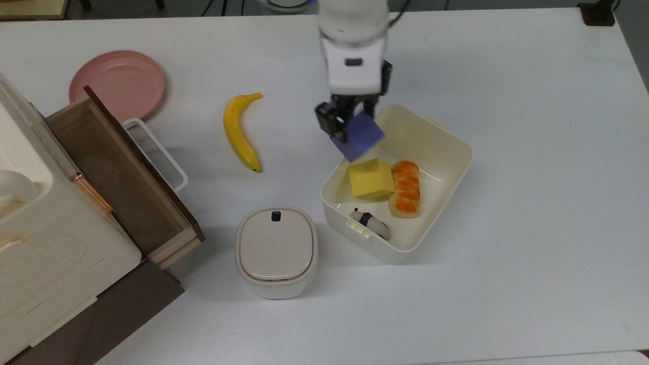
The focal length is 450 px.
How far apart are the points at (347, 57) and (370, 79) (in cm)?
4.0
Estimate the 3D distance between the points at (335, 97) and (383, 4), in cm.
16.8
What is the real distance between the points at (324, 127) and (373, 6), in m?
0.225
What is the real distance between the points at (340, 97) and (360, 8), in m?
0.160
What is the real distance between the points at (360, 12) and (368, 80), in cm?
7.6
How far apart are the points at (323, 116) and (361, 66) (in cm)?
12.3
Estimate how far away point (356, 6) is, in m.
0.491
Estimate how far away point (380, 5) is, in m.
0.504
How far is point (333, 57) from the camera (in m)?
0.543
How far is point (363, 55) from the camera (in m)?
0.540
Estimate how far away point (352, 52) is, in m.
0.541
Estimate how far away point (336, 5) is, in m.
0.496
